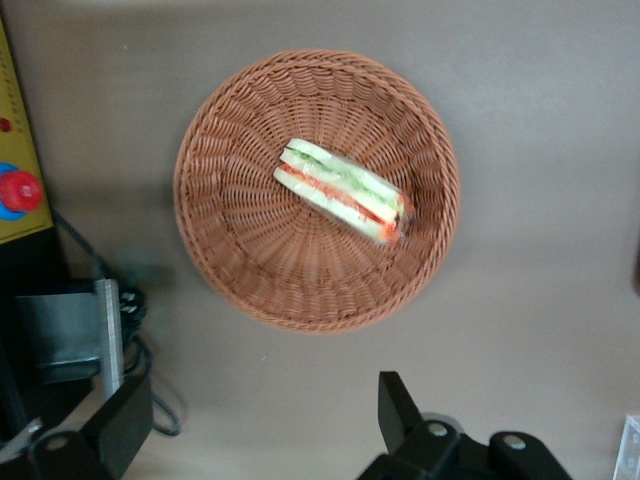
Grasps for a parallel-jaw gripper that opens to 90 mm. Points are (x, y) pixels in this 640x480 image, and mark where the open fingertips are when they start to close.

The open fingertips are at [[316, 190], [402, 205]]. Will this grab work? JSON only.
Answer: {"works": false, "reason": "slips"}

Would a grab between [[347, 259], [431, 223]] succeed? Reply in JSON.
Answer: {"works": false, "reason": "slips"}

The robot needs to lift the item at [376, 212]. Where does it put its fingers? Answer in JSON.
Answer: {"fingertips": [[345, 237], [373, 155]]}

